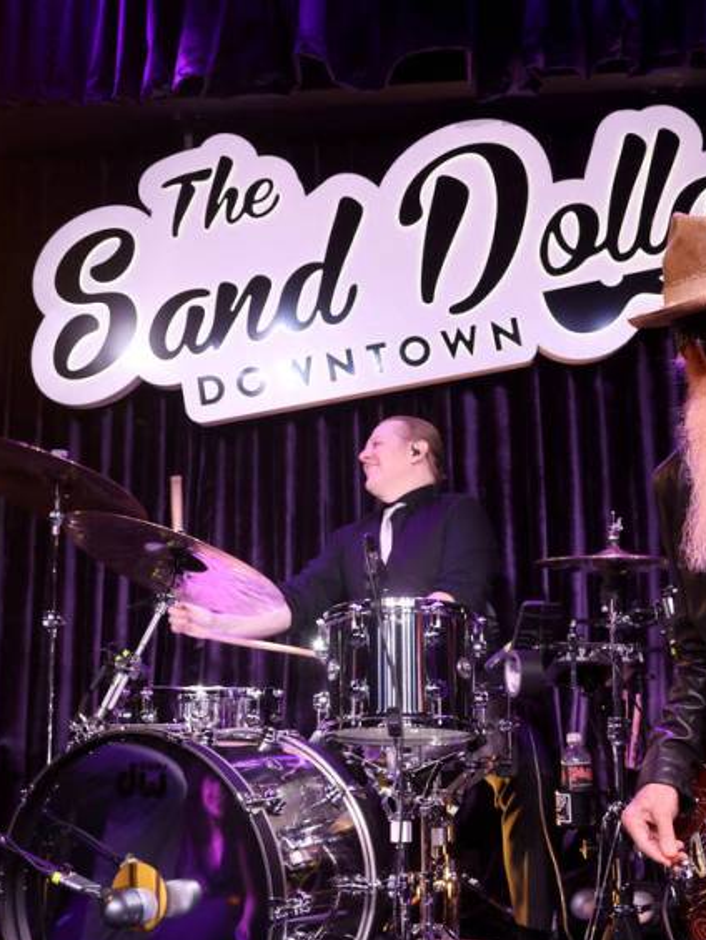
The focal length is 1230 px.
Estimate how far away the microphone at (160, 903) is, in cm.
421.9
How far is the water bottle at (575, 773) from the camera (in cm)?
477.0
